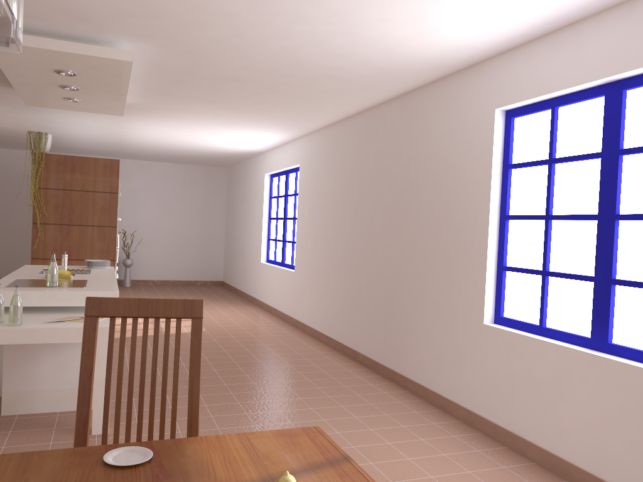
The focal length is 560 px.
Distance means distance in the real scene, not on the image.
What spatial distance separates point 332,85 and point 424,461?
3.01 meters

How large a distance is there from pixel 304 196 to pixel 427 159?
2917mm

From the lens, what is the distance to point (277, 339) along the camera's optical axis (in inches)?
251

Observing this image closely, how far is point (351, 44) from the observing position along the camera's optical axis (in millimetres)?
3612

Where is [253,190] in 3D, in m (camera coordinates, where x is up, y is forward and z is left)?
(0.88, 9.67, 1.18)

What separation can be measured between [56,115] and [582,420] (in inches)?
250

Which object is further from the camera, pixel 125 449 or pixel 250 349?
pixel 250 349

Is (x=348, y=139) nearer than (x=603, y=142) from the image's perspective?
No

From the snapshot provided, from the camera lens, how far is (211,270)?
462 inches

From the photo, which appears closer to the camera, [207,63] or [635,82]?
[635,82]

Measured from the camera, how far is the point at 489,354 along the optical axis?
366 centimetres

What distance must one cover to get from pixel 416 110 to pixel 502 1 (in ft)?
5.91

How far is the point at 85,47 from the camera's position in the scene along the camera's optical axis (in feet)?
12.0

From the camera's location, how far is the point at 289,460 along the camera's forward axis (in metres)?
1.31

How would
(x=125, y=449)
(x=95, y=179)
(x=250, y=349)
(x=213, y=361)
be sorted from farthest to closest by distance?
(x=95, y=179), (x=250, y=349), (x=213, y=361), (x=125, y=449)

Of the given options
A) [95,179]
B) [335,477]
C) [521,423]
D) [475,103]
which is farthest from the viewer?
[95,179]

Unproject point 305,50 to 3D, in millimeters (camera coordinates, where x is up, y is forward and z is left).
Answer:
(1296, 3787, 109)

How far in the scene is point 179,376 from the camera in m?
4.67

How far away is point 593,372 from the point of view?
9.46ft

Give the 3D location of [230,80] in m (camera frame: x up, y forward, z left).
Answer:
(1.35, 4.67, 0.76)

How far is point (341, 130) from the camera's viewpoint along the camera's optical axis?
6.11m

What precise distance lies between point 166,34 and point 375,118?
232cm

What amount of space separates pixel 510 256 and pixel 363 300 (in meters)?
1.93
